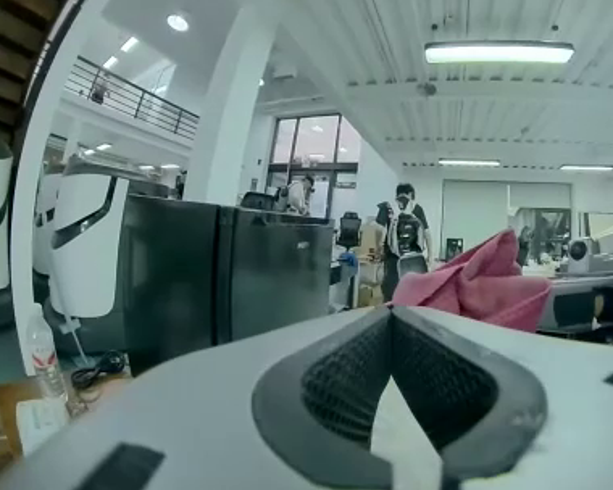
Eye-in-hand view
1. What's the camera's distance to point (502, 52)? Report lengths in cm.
99.5 centimetres.
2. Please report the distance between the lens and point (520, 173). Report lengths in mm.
3783 millimetres.
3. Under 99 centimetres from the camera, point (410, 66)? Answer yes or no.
No.
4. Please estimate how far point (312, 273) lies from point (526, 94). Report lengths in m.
2.894 metres.
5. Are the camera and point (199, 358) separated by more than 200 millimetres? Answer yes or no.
No.
